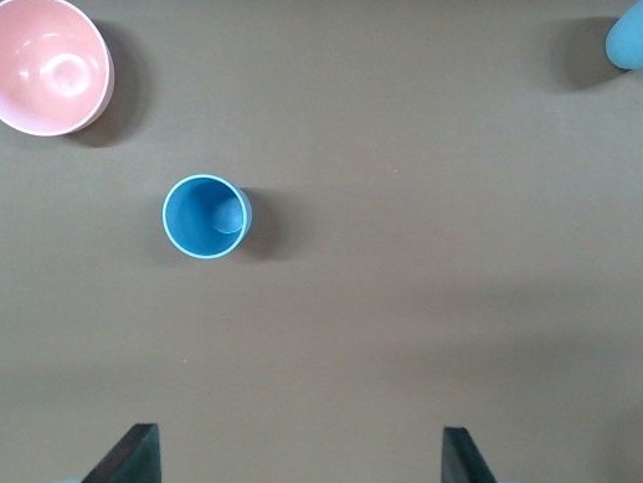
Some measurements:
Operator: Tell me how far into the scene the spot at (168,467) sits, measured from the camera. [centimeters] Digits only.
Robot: 59.3
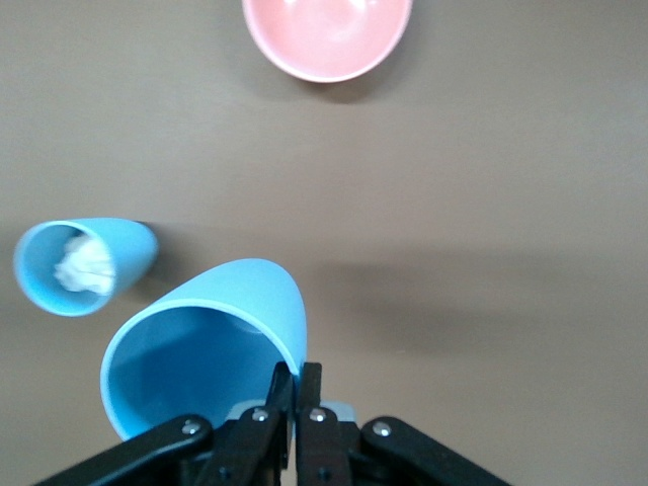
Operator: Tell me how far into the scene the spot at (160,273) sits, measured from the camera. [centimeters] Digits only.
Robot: 41.9
